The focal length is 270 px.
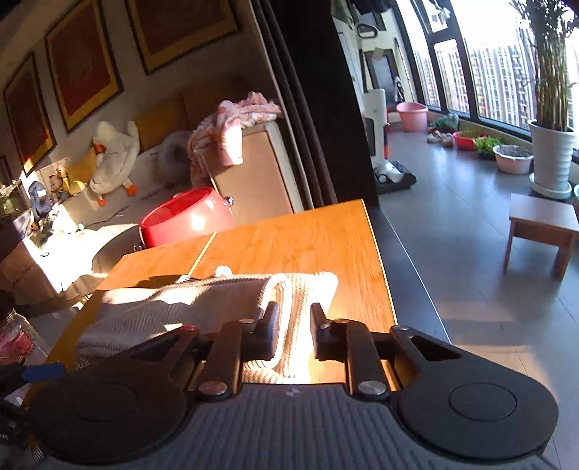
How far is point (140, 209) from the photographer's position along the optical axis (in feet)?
4.074

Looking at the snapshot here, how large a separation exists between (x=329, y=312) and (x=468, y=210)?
1.359m

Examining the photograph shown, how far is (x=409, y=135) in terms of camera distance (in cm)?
275.4

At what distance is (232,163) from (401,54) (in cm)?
362.5

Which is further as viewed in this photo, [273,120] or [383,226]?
[383,226]

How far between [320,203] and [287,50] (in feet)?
2.073

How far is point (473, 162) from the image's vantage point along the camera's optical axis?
170.4 cm

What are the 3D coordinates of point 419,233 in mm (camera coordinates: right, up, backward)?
(610, 56, -1191)

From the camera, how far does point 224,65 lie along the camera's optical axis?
4.319 feet

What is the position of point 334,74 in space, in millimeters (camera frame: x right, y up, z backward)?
(198, 795, -1063)

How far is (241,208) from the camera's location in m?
0.882

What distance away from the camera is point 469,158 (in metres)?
1.788

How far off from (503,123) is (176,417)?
273.0 centimetres

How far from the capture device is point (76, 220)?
1.625 m

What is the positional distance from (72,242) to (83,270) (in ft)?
1.149

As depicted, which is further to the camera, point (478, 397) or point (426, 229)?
point (426, 229)

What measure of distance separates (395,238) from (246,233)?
925 millimetres

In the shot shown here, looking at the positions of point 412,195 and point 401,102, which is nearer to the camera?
point 412,195

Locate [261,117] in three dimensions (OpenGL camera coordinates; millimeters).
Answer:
(-105, 437, -847)

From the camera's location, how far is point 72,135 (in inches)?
58.75

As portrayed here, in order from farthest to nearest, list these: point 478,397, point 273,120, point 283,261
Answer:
point 273,120 → point 283,261 → point 478,397

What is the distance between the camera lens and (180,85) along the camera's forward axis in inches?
53.81

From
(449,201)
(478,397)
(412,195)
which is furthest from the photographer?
(412,195)
